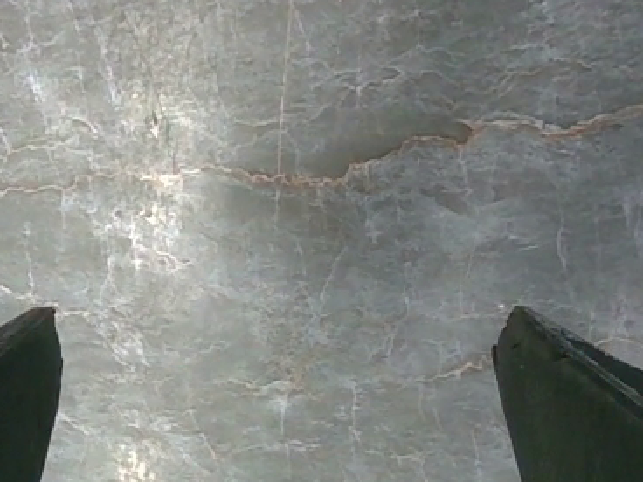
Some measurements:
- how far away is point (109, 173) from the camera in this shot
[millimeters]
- 195 millimeters from the camera.
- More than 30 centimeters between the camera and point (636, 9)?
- no
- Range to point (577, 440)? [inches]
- Depth: 4.3 inches.
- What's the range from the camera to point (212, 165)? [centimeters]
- Close to 18.9 centimeters.
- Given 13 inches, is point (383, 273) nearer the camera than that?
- yes
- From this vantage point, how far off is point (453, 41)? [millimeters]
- The camera is 169 millimeters from point (453, 41).
